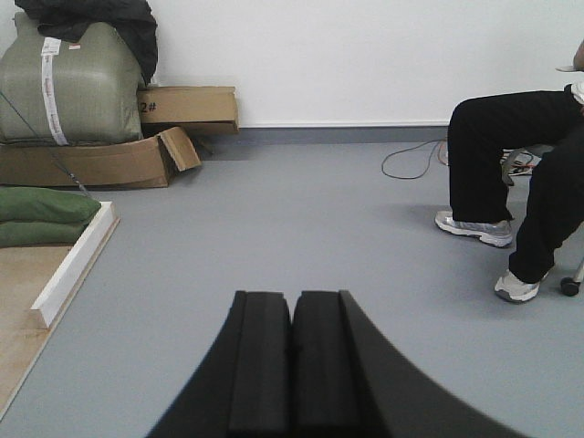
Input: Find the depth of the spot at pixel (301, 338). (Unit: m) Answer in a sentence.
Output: The camera sees the spot at pixel (301, 338) at a depth of 0.10 m.
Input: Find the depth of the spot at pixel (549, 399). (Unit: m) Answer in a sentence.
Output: The camera sees the spot at pixel (549, 399) at a depth of 1.14 m.
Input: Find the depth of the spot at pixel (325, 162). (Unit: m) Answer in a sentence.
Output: The camera sees the spot at pixel (325, 162) at a depth of 2.45 m.
